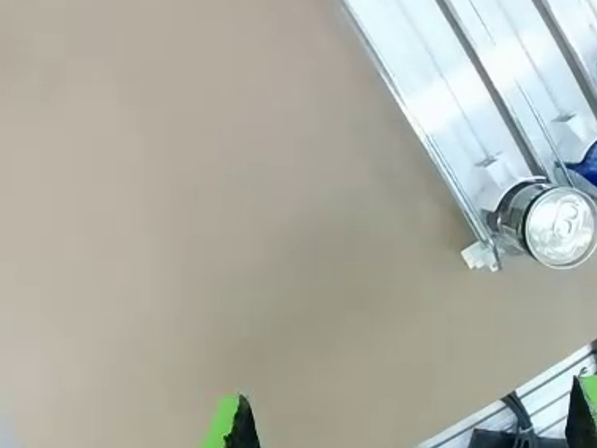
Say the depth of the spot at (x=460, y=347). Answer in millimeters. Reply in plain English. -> The distance from the camera to the spot at (x=460, y=347) is 478 mm.
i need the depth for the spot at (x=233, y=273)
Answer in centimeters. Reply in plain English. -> The camera is separated from the spot at (x=233, y=273) by 48 cm.
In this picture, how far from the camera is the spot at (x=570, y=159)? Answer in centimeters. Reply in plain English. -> From where the picture was taken, the spot at (x=570, y=159) is about 41 cm away.
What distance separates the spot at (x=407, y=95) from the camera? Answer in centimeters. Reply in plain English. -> The camera is separated from the spot at (x=407, y=95) by 45 cm.
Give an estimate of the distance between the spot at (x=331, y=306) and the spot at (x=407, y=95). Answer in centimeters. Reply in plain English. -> From the spot at (x=331, y=306) to the spot at (x=407, y=95) it is 19 cm.
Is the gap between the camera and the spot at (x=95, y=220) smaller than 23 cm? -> No.
